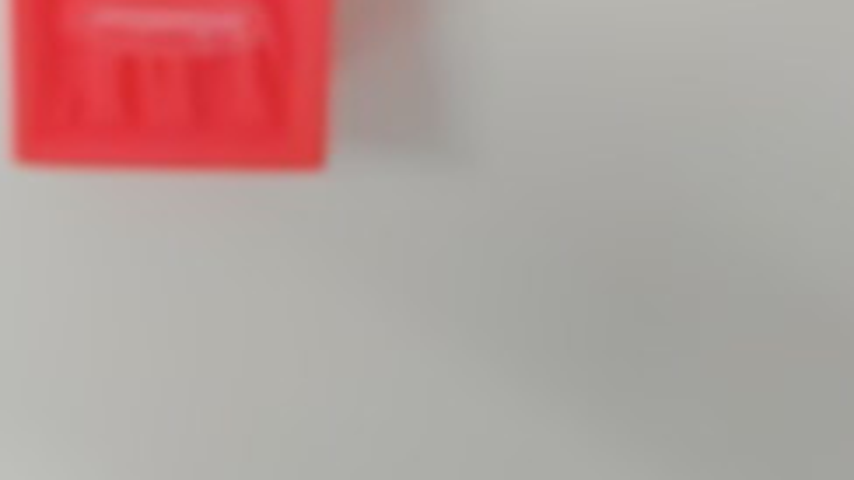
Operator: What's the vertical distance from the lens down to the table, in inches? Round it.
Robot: 13
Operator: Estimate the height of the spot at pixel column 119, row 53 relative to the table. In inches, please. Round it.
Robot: 2
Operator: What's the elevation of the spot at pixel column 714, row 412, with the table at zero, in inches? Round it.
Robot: 0
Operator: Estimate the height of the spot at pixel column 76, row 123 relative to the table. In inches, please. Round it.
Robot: 2
